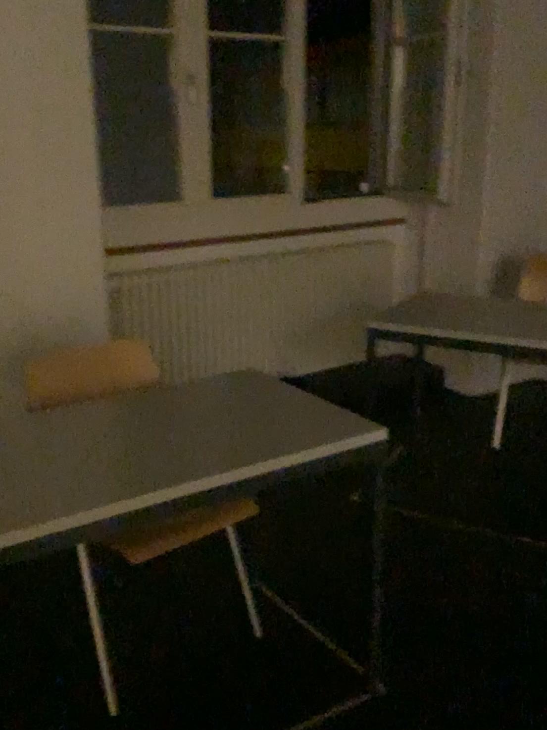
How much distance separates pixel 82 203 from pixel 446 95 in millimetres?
2098

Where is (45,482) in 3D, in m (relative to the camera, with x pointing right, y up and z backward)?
(-0.47, -0.24, -1.62)

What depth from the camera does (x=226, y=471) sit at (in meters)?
1.70

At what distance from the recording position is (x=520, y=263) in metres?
4.26

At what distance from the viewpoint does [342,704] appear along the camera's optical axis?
2.05 m

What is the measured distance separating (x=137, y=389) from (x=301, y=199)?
6.76 feet

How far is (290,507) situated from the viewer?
306 centimetres

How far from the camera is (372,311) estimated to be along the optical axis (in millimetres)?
4222

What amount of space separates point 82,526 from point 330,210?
2.91 meters

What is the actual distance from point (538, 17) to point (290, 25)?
1.27 meters

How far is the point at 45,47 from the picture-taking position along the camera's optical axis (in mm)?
2599

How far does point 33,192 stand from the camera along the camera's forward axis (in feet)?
8.85

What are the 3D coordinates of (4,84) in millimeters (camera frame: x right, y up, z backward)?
(-884, 921, -2558)

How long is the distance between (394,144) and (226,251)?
49.7 inches

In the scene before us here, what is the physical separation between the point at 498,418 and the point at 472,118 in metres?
1.50

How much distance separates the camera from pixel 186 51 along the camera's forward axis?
11.4 feet

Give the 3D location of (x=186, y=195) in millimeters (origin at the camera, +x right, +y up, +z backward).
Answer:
(-403, 781, -3649)

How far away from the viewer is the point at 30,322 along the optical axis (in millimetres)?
2791
